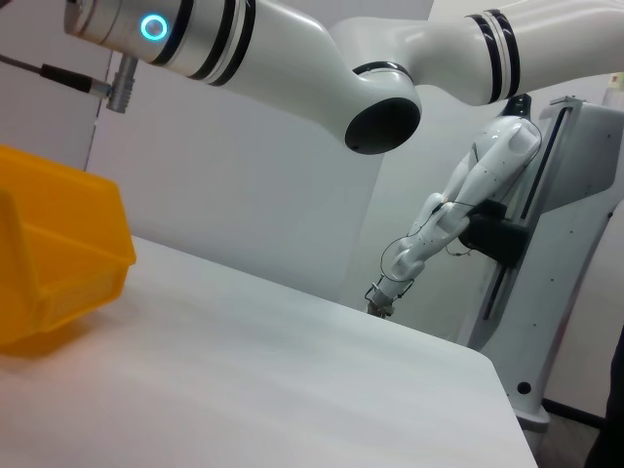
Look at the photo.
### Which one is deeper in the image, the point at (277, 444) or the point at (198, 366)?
The point at (198, 366).

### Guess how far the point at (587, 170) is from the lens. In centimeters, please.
187.4 cm.

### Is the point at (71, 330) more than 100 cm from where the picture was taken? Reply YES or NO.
NO.

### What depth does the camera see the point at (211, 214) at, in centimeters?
84.5 cm.

